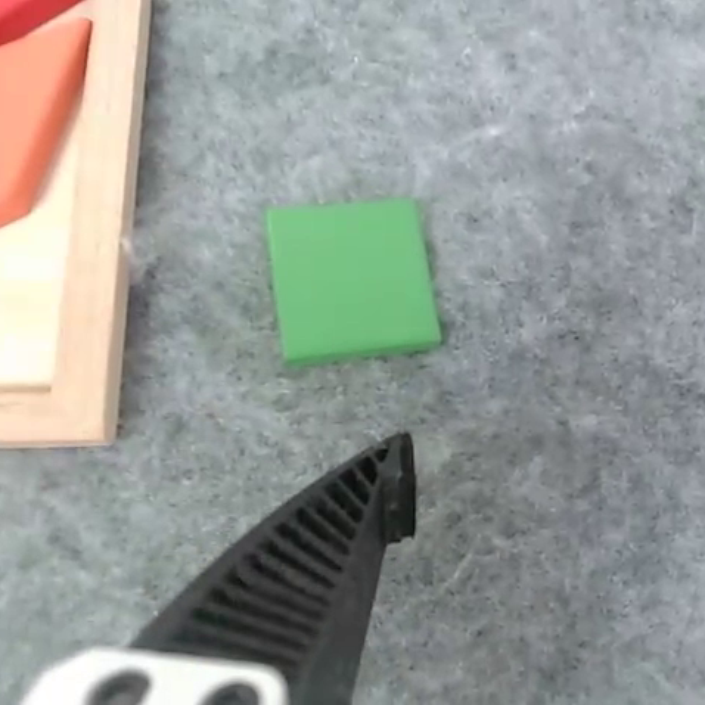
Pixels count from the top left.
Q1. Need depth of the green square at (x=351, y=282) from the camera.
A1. 15.3 cm

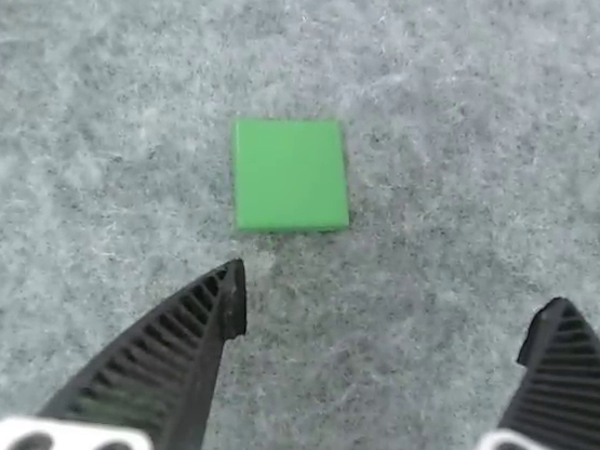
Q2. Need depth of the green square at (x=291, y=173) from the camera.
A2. 15.8 cm

